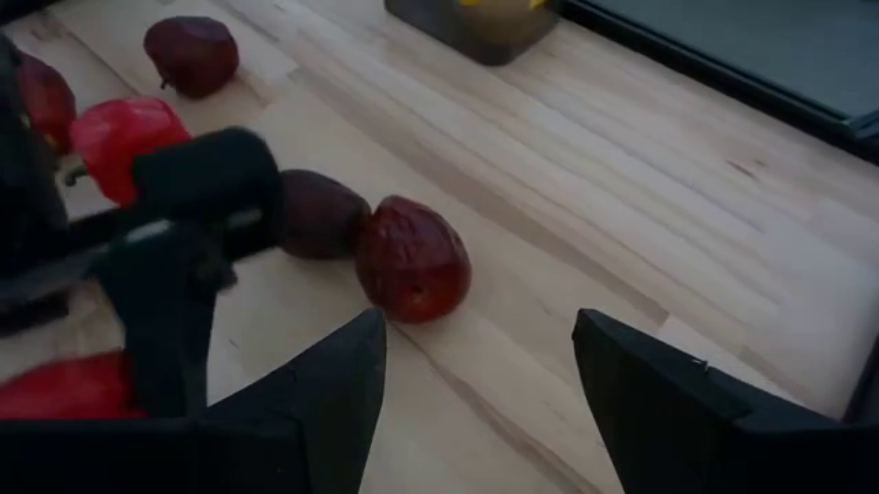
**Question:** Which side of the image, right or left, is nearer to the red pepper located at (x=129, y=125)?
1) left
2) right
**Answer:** 1

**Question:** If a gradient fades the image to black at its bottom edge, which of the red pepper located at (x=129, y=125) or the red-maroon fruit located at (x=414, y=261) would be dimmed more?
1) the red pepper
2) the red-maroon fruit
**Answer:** 2

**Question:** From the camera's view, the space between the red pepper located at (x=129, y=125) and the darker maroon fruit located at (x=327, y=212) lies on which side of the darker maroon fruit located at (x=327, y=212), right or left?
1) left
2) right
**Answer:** 1

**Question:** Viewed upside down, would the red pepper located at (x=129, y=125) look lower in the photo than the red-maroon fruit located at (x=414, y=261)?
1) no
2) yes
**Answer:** 2

